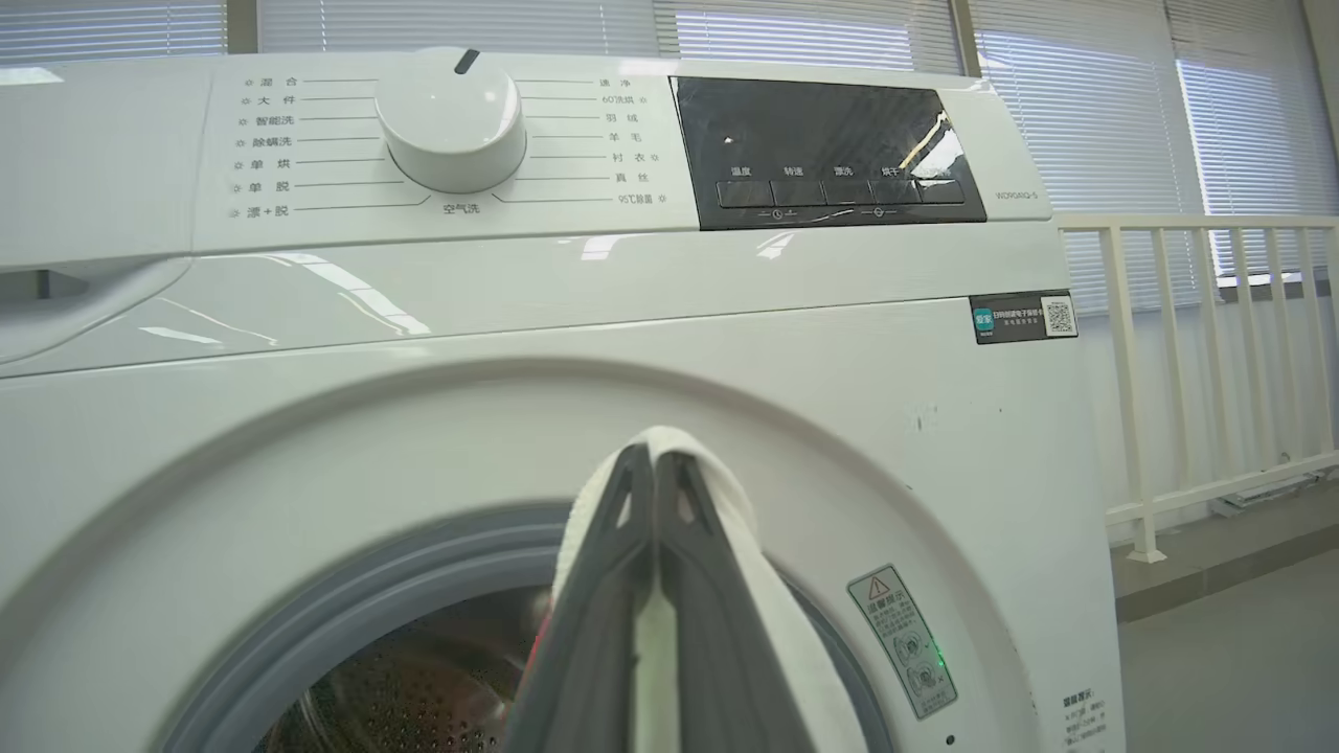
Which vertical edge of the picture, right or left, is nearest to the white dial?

left

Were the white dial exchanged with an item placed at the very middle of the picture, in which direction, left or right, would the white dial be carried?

right

